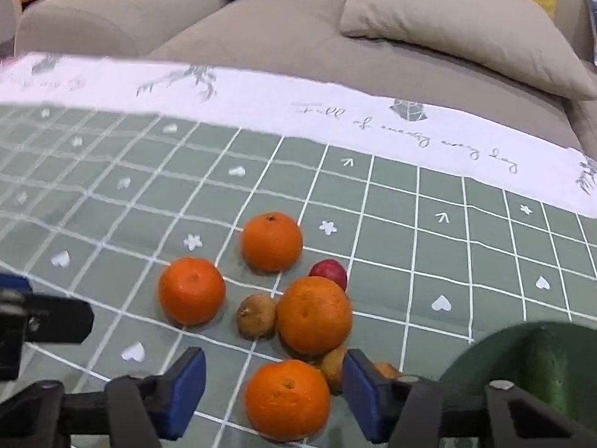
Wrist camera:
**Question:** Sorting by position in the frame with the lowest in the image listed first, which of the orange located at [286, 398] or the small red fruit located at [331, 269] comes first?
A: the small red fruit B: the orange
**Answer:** B

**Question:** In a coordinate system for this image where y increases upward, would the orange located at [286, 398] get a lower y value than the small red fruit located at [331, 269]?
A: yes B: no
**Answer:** A

